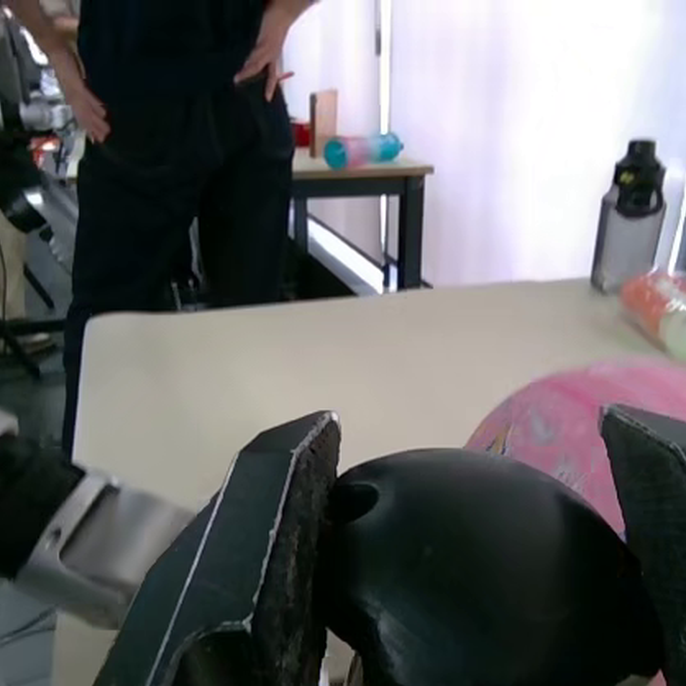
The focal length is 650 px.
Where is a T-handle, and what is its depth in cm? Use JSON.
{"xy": [480, 598], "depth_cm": 7.0}
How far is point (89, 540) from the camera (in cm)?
28.4
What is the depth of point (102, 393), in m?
0.620
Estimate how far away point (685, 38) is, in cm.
100.7
